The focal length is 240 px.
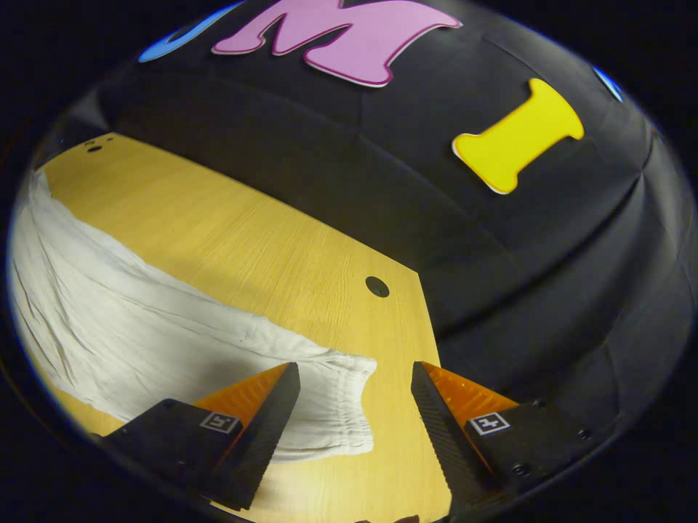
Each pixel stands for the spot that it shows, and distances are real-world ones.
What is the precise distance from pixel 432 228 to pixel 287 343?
1.327 feet

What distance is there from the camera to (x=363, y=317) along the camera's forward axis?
36.5 centimetres

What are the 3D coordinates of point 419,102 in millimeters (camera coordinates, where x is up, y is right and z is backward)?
(299, 115, -286)

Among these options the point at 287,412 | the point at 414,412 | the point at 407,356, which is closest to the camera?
the point at 287,412

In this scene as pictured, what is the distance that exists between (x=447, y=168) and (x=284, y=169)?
1.070ft

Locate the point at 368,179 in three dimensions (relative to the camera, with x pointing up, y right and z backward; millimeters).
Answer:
(187, 39, -439)

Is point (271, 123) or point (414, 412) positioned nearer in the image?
point (414, 412)

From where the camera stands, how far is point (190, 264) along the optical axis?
0.836 feet

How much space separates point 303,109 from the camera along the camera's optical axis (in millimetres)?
327

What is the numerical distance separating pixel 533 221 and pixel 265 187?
2.037 feet

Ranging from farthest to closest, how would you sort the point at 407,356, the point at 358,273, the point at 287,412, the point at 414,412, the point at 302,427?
the point at 358,273 > the point at 407,356 > the point at 414,412 > the point at 302,427 > the point at 287,412

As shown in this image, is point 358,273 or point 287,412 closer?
point 287,412

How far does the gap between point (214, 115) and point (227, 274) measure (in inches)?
15.12

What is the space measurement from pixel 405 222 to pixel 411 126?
0.240 metres

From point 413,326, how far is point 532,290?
14.71 inches

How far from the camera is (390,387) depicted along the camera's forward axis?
0.270 meters

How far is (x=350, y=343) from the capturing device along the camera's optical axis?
0.303m

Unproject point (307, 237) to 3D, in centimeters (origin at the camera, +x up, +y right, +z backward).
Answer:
(5.6, -8.5, -46.8)

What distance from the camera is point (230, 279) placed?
278mm

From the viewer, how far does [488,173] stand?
0.344 m

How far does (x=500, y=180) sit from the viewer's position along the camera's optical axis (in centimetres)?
34.6

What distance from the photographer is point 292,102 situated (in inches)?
12.41

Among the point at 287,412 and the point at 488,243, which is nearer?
the point at 287,412
